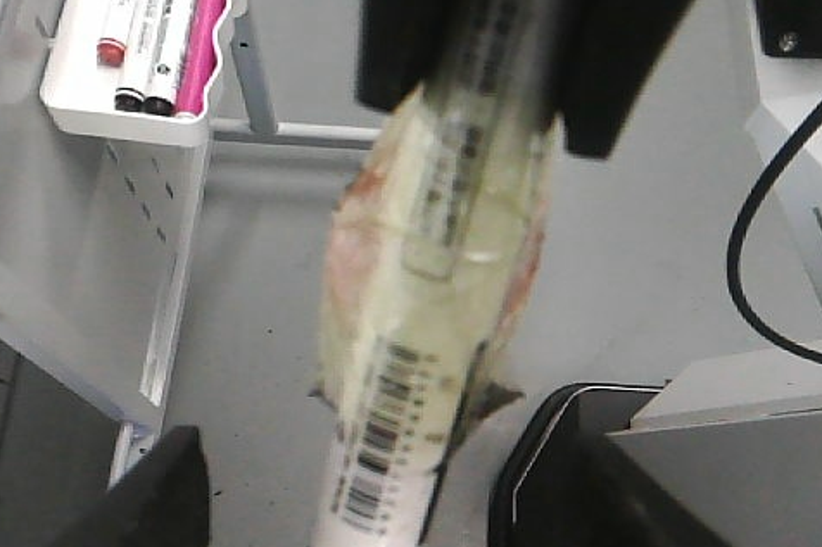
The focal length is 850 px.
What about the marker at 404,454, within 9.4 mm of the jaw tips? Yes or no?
no
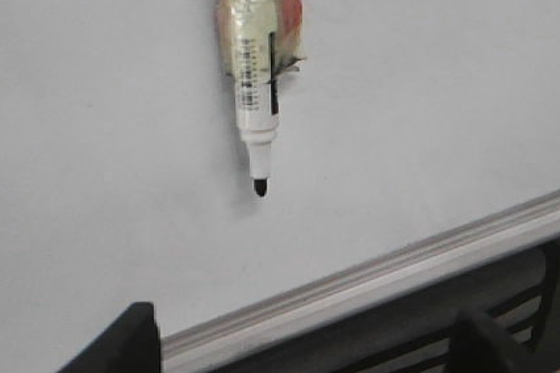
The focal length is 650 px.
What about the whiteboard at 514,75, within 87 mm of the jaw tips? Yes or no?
no
